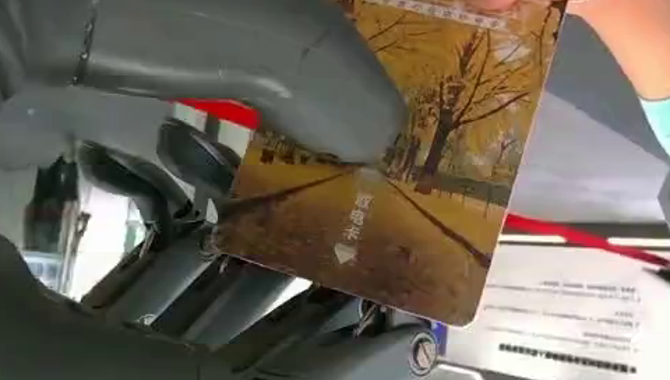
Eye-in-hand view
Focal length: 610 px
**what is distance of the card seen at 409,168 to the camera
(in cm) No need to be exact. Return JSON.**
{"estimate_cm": 12}

